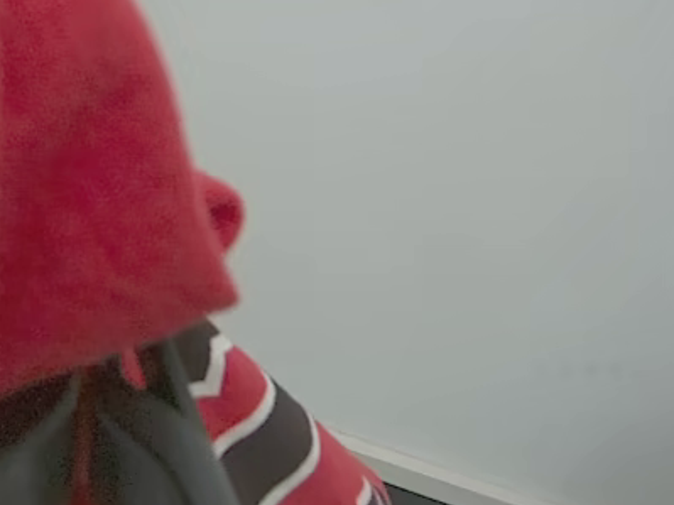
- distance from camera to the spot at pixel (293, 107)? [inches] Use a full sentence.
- The spot at pixel (293, 107) is at a depth of 24.6 in.
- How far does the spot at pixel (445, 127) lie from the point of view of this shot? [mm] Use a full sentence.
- Measured from the camera, the spot at pixel (445, 127) is 607 mm away.
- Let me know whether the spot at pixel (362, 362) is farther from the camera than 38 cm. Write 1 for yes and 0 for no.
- 1
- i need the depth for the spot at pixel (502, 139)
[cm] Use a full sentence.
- From where the picture was taken, the spot at pixel (502, 139) is about 60.2 cm away.
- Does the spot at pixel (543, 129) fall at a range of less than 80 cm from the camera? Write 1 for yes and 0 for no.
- 1
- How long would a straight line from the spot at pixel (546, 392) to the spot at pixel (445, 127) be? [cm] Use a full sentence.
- Measured in 3D, the distance from the spot at pixel (546, 392) to the spot at pixel (445, 127) is 22.2 cm.
